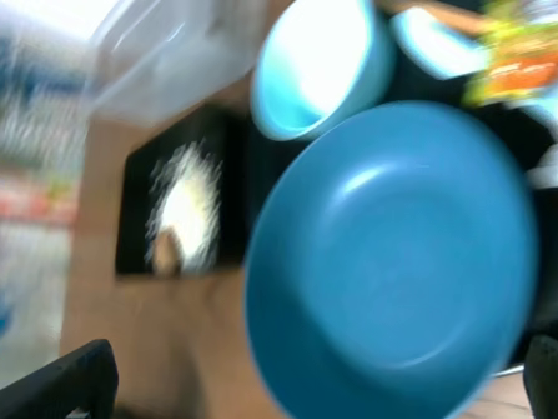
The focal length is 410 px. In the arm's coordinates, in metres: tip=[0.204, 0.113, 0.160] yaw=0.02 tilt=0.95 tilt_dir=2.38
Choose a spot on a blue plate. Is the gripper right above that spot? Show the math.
Blue plate: pixel (392, 252)
Going straight down, the gripper lands at: (505, 340)
Error right in the picture ≈ -0.092 m
Error up in the picture ≈ 0.049 m
Picture right, in the arm's axes = (cos(yaw), sin(yaw)) = (cos(0.02), sin(0.02)) = (1.000, 0.020)
Picture up, in the arm's axes = (-sin(yaw), cos(yaw)) = (-0.020, 1.000)
Move = error right × picture right + error up × picture up = -0.092 × (1.000, 0.020) + 0.049 × (-0.020, 1.000) = (-0.093, 0.047) m
New position = tip + move = (0.204, 0.113) + (-0.093, 0.047) = (0.111, 0.160) m
Length of the move = √((-0.093)² + 0.047²) = 0.104 m
Lined up (within 0.02 m)? 0.104 ≥ 0.02, so no
